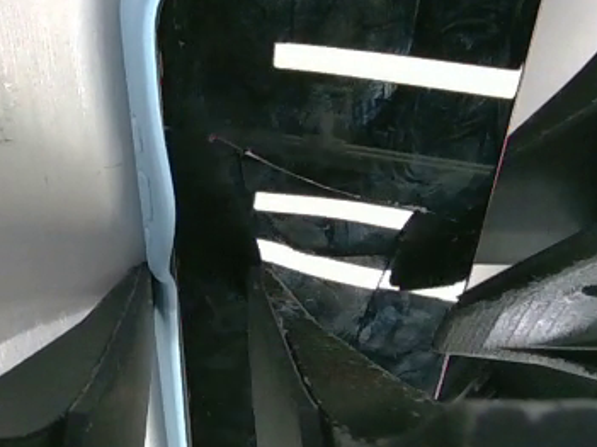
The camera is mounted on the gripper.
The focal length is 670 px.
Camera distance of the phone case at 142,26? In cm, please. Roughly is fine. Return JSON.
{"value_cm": 11}
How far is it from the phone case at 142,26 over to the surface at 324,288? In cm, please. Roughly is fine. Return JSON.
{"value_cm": 8}
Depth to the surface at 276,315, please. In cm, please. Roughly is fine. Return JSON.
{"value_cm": 11}
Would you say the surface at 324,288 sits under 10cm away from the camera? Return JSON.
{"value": false}
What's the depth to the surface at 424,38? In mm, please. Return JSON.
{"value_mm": 128}
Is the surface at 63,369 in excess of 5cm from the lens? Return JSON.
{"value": true}
